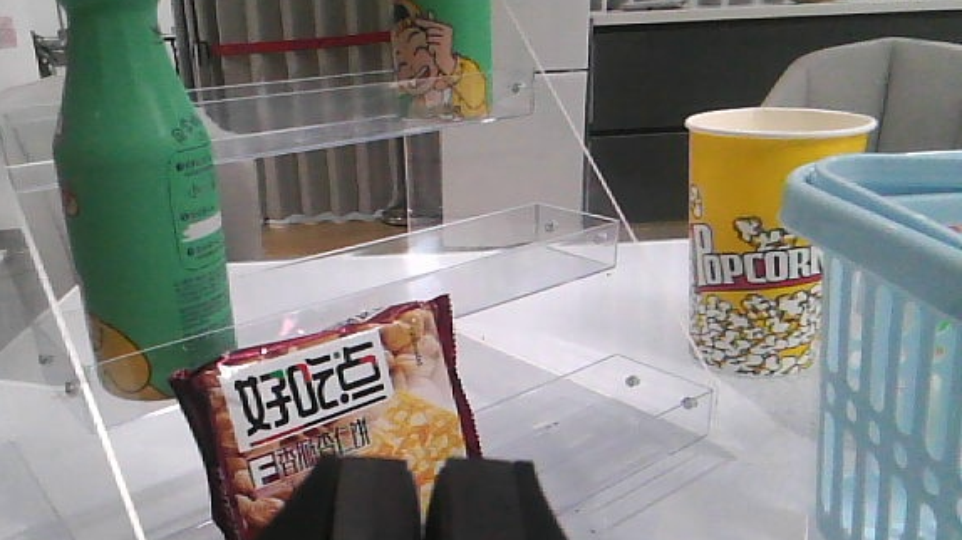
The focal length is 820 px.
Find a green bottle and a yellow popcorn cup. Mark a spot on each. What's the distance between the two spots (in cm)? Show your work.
Green bottle: pixel (141, 200), depth ≈ 34.2 cm
Yellow popcorn cup: pixel (761, 235), depth ≈ 54.7 cm
Offset across the image ≈ 34.0 cm
Depth offset = 54.7 - 34.2 = 20.5 cm
Total distance = sqrt(offset across the image^2 + depth offset^2) = sqrt(34.0^2 + 20.5^2) = 39.7 cm
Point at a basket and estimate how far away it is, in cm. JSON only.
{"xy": [889, 351], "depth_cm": 31.7}
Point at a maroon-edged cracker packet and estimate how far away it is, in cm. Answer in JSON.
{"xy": [342, 416], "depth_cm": 36.8}
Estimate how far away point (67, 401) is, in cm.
36.7
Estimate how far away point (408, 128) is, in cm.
52.4
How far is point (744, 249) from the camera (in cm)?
55.7
